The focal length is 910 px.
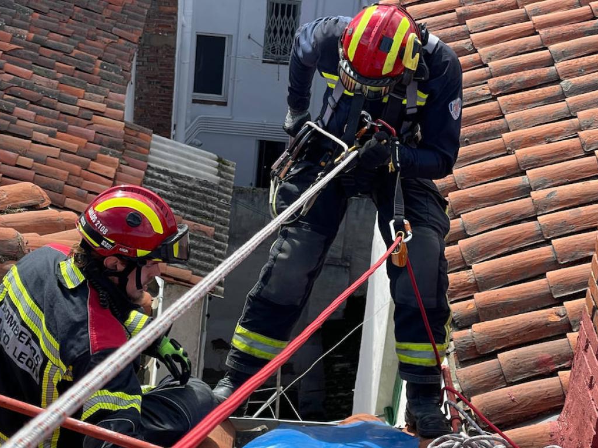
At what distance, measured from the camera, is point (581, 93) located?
269 inches

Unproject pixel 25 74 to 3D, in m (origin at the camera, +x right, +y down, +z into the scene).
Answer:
(-3.03, -1.66, 10.17)

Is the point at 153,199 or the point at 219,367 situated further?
the point at 219,367

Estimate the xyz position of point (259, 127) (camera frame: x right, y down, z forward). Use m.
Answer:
(-0.95, -2.33, 21.96)

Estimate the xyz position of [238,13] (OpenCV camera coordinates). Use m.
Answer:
(-1.41, -4.93, 21.31)

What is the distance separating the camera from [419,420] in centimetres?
455

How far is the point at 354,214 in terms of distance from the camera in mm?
18294

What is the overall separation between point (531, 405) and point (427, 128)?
1.56 meters

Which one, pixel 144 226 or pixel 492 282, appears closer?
pixel 144 226

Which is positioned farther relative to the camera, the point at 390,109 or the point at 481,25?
the point at 481,25

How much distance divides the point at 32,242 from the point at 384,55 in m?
2.50

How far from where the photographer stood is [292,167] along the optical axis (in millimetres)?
5010

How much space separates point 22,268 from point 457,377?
8.45 feet

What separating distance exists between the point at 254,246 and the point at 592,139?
3.89 m

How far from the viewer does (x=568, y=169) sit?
615 cm

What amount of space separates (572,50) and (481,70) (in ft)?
2.38

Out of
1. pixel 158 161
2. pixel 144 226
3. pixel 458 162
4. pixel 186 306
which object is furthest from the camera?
pixel 158 161

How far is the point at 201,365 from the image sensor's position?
34.3 ft

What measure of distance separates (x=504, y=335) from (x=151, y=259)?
232 cm

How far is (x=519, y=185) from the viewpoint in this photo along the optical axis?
6.22 metres

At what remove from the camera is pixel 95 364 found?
3.33m

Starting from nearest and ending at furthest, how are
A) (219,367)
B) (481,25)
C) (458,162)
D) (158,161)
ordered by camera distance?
(458,162) < (481,25) < (158,161) < (219,367)

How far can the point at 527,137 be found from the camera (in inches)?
260
